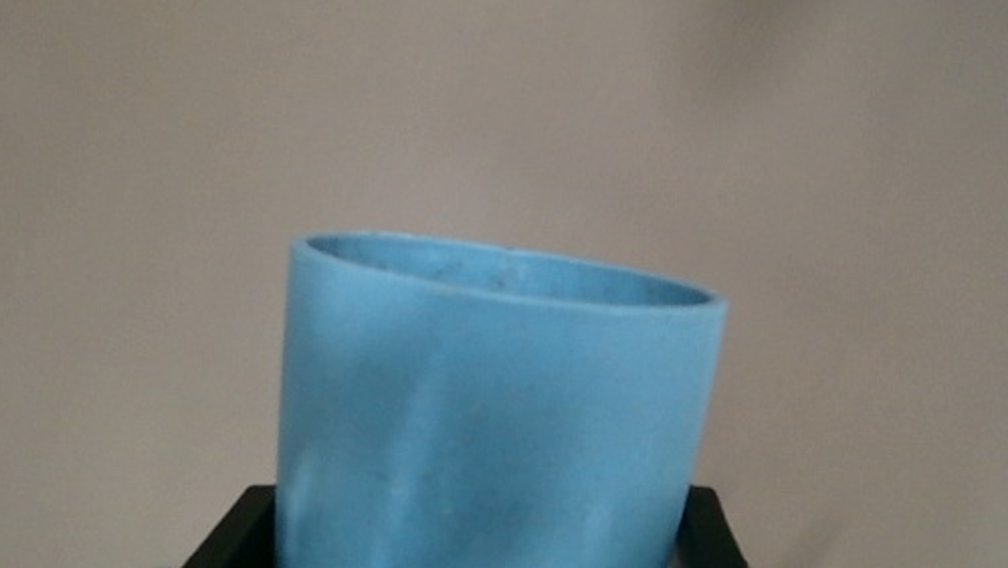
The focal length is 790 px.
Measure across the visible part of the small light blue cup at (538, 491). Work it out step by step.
Physical span ≈ 6.6 cm
Endpoints: (279, 475), (684, 500)
Span in pixels = √((684 - 279)² + (500 - 475)²) = 406 px
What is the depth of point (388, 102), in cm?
42.9
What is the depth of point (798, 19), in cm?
38.7
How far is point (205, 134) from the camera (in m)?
0.450
